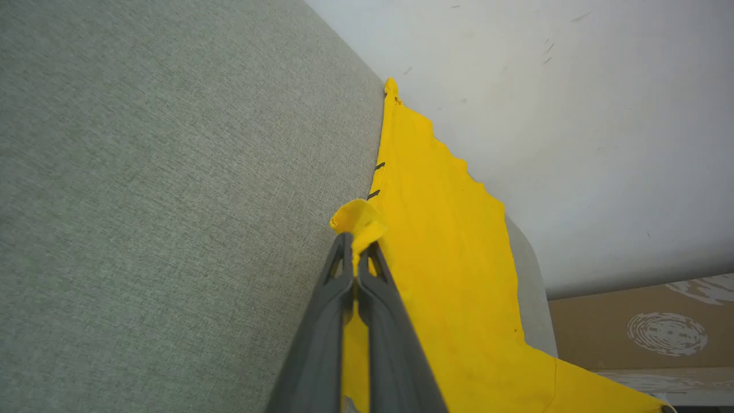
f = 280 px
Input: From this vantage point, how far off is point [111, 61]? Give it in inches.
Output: around 6.8 inches
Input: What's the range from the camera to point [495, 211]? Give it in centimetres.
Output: around 53.5 centimetres
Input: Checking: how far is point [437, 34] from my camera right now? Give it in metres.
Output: around 0.506 metres
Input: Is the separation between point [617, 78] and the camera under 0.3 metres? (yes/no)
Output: no
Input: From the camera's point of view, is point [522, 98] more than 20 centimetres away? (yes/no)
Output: yes
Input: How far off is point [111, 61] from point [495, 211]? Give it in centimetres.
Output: around 55.4 centimetres
